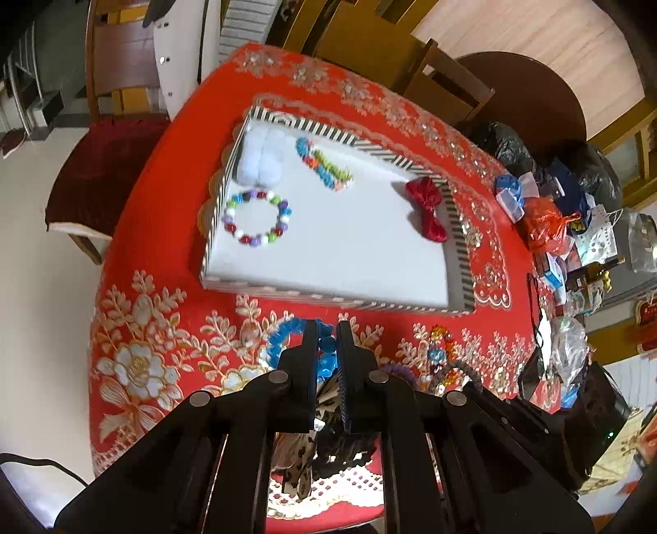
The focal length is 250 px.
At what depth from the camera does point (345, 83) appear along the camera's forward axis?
44.1cm

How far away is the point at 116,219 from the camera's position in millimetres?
445

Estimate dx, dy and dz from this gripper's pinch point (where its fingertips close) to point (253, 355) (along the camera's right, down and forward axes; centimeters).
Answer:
(-6.4, 4.3, 7.9)

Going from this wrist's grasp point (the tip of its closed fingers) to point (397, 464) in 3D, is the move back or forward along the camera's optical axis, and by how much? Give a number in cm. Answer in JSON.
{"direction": "back", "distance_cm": 8.7}

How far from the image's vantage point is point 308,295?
211 millimetres

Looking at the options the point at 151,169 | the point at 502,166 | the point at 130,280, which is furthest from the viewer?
the point at 502,166

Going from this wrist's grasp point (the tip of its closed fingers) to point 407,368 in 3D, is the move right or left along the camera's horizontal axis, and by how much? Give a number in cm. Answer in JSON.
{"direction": "right", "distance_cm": 9.6}

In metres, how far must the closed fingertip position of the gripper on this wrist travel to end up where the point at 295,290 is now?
0.119

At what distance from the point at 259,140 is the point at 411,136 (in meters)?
0.359

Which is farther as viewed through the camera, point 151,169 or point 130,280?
point 151,169

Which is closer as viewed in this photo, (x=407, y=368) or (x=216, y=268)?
(x=216, y=268)

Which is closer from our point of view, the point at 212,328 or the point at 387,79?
the point at 212,328

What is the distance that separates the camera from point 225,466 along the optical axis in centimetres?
4.2

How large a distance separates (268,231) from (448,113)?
104.4 cm

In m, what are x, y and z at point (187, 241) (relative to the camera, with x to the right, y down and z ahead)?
(-0.133, -0.026, 0.216)

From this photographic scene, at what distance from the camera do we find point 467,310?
11.95 inches

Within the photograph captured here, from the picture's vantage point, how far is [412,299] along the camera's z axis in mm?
303

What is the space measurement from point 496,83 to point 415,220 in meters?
1.047

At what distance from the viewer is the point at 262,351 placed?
0.213 metres

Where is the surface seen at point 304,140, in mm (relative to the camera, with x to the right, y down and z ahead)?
(-29, -171, 307)

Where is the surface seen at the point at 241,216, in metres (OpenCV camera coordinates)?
(-0.085, -0.053, 0.244)

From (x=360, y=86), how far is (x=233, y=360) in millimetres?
577

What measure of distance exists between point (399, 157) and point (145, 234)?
1.129 feet

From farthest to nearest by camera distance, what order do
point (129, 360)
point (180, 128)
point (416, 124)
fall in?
point (416, 124) > point (180, 128) > point (129, 360)

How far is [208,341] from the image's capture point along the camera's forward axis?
197 mm

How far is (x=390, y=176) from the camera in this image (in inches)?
14.35

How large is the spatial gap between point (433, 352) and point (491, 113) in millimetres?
1133
